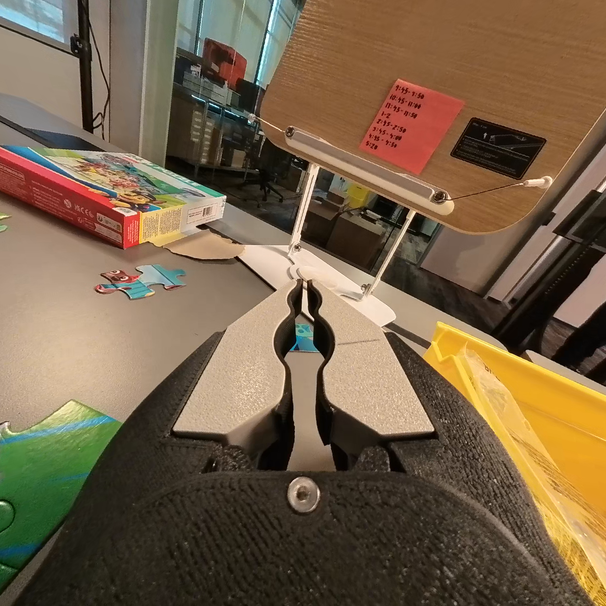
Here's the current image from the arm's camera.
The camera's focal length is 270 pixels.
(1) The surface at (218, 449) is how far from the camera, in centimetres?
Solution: 6.1
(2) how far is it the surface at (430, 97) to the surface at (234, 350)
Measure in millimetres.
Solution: 340
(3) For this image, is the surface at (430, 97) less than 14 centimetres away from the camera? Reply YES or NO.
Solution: NO
